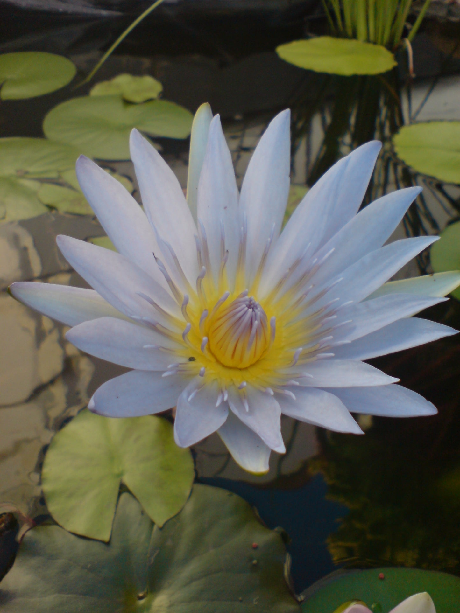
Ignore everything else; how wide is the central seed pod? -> approximately 1.8 cm
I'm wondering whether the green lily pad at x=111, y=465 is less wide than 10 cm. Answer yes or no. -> yes
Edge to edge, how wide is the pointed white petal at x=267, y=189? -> approximately 1.4 cm
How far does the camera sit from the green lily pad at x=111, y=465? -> approximately 16.8 cm
